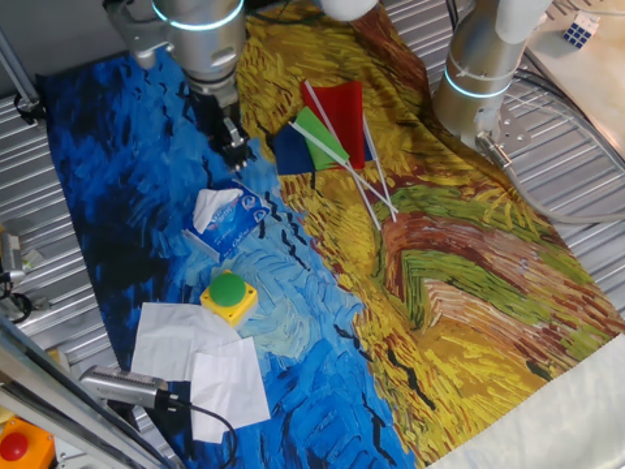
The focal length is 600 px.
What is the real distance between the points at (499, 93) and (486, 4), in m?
0.201
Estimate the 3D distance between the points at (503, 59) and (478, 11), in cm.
9.6
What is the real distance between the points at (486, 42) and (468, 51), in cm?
4.3
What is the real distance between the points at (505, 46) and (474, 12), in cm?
7.5
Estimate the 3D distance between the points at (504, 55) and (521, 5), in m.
0.114
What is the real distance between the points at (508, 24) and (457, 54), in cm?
12.9
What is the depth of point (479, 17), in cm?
95.7
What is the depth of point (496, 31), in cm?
95.0
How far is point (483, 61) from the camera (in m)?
1.011
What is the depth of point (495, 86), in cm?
106.2
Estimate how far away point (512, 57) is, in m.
1.009
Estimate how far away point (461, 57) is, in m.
1.036
